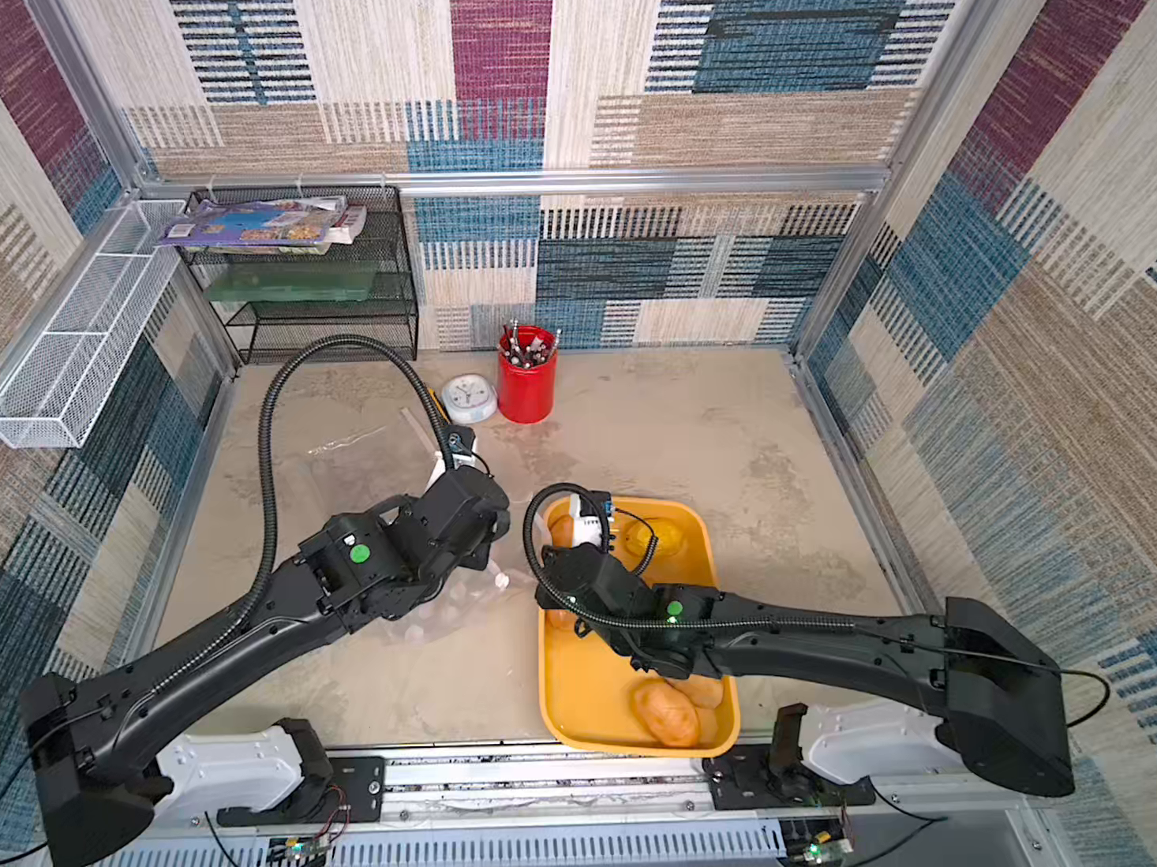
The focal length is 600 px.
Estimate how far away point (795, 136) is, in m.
0.926
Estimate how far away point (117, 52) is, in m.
0.812
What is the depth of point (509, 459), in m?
1.085
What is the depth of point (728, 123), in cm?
91.0
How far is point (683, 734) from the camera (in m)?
0.749
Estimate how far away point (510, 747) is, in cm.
81.4
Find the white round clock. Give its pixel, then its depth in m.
(466, 399), 1.116 m
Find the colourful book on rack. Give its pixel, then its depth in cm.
(287, 224), 83.3 cm
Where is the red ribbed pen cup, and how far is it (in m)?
(526, 386), 1.105 m
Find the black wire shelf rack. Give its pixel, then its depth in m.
(303, 274), 1.058 m
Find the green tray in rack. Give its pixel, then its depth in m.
(261, 280), 1.001 m
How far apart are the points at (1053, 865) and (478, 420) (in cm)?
94.9
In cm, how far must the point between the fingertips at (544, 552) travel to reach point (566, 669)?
17.3
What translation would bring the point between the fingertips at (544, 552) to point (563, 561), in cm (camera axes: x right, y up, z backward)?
0.4, 3.5, 18.8
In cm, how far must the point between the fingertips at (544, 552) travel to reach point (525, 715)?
21.8
